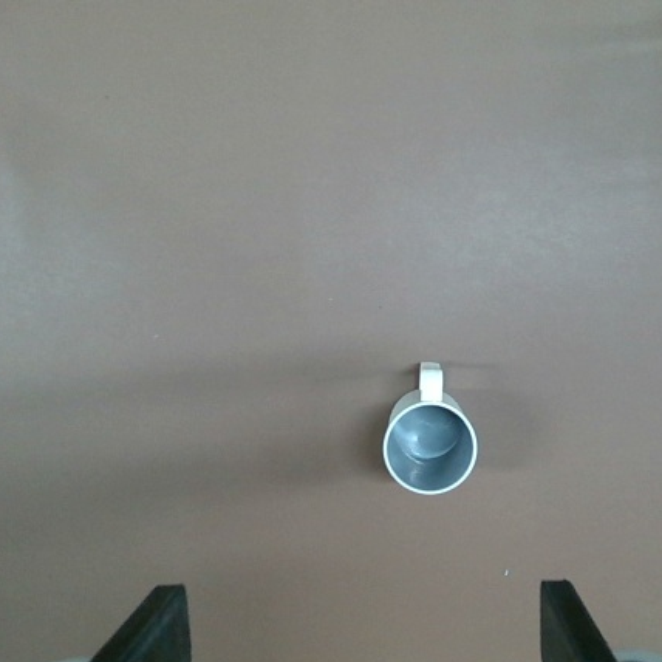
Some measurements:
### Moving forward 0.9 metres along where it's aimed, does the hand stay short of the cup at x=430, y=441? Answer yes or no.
no

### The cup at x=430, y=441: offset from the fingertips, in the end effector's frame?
right 4.0 centimetres, then down 5.9 centimetres, then forward 43.5 centimetres

